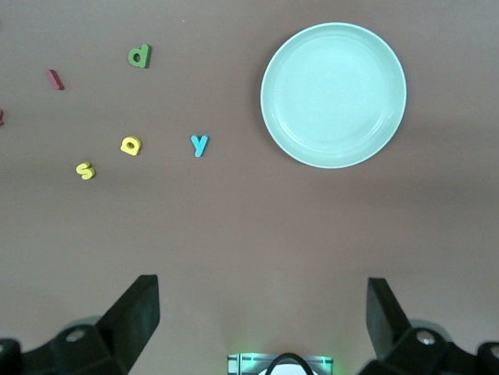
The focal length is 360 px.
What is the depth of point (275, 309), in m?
0.63
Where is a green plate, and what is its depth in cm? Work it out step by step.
Pixel: (333, 95)
Opposite edges: (260, 95), (406, 95)
Size in the image = 406 - 260 = 146 px
Physical size: about 19.9 cm
Distance = focal length * physical size / size in the image = 360 * 19.9 / 146 = 49.1 cm
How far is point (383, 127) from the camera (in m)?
0.51
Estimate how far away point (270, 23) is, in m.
0.48
